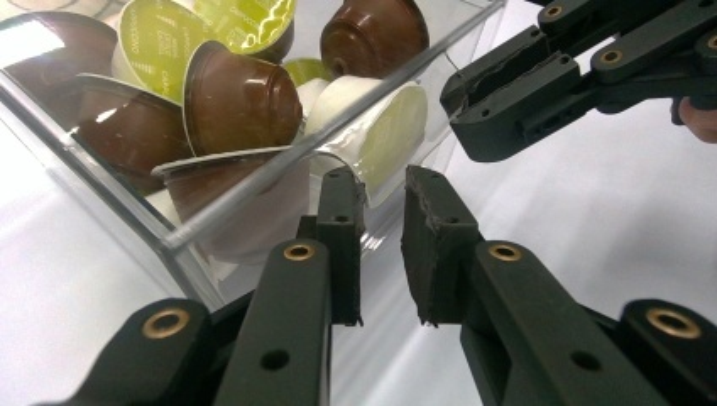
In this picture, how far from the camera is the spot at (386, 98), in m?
0.12 m.

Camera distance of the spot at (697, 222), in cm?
22 cm.

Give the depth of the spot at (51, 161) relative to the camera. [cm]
22 cm.

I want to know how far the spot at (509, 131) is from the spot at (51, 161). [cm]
26 cm.

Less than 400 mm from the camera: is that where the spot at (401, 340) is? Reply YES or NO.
YES.

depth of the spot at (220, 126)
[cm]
12 cm.

